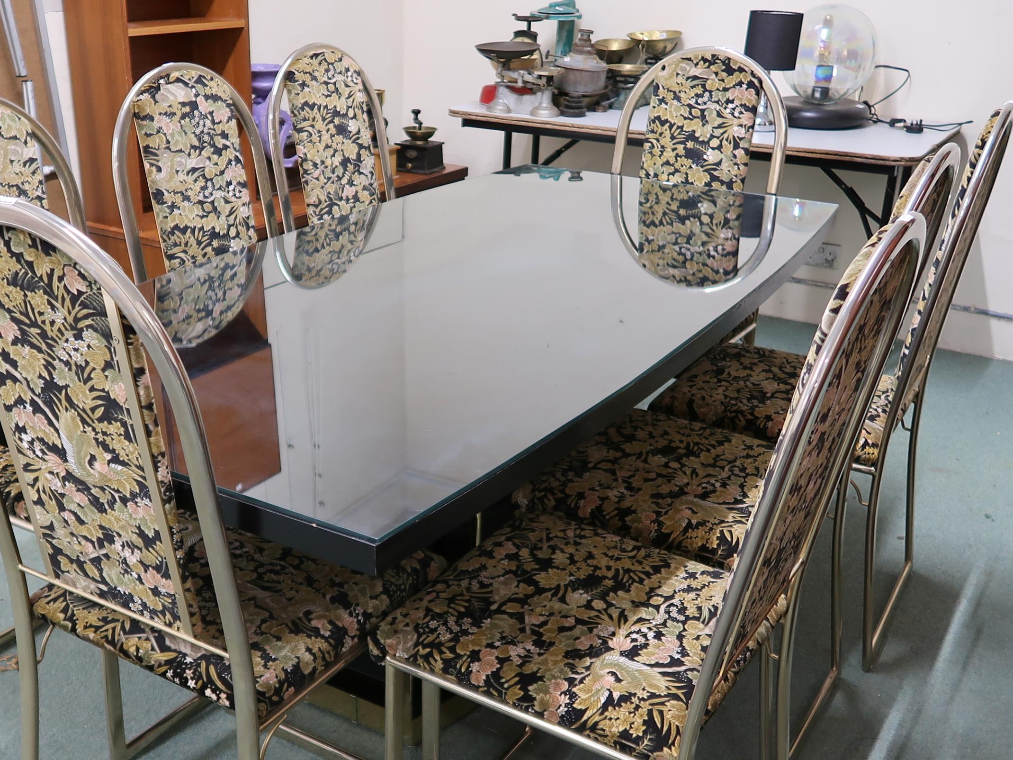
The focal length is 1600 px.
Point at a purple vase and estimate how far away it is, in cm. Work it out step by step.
Pixel: (261, 112)
Opposite edges: (256, 63), (288, 168)
Span in pixels = sqrt((288 - 256)^2 + (168 - 63)^2) = 110 px
Actual span ≈ 30.8 cm
Distance from the camera = focal length * actual span / span in pixels = 1600 * 30.8 / 110 = 448.0 cm
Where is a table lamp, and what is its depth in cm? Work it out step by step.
Pixel: (772, 46)
Opposite edges: (761, 126), (778, 11)
Span in pixels = sqrt((778 - 761)^2 + (126 - 11)^2) = 116 px
Actual span ≈ 32.0 cm
Distance from the camera = focal length * actual span / span in pixels = 1600 * 32.0 / 116 = 441.4 cm
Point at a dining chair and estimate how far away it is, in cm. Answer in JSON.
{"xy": [133, 522], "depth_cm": 205.5}
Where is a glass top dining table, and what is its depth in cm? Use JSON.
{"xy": [445, 345], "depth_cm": 252.7}
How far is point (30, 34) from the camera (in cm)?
378.3
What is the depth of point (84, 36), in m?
3.895
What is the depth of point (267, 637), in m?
2.234
